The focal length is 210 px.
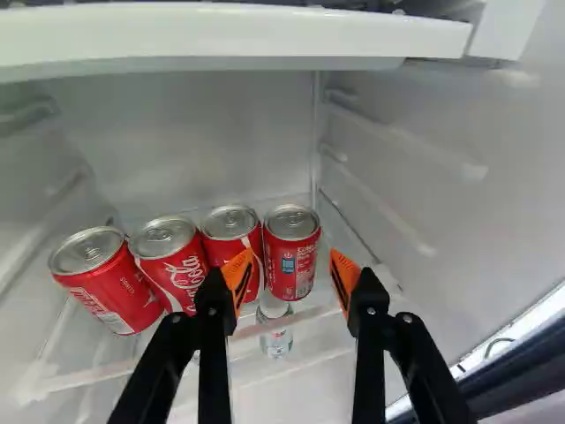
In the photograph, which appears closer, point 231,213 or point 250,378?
point 231,213

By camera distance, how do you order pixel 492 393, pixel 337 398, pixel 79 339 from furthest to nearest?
pixel 337 398 > pixel 79 339 > pixel 492 393

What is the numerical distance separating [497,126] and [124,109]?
412mm

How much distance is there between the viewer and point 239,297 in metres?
0.154

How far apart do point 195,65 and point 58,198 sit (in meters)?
0.291

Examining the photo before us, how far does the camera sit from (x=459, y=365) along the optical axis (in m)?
0.213

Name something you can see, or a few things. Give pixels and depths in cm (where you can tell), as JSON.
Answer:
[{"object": "upright red can", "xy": [292, 253], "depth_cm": 19.3}, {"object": "clear bottle", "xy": [275, 335]}]

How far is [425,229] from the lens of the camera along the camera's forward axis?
0.213 metres

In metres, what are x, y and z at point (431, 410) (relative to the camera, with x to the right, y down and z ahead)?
(0.056, 0.077, 0.083)

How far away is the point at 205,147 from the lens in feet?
1.144

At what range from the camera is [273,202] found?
17.42 inches

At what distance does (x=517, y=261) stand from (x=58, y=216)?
45.1 centimetres

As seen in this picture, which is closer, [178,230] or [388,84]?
[178,230]

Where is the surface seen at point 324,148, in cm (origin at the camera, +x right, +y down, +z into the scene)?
(5.9, -13.6, 38.9)

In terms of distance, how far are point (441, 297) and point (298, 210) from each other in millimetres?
168

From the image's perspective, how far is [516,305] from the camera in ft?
0.494

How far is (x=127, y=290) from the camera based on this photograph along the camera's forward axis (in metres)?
0.182

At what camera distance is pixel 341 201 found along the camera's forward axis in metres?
0.372
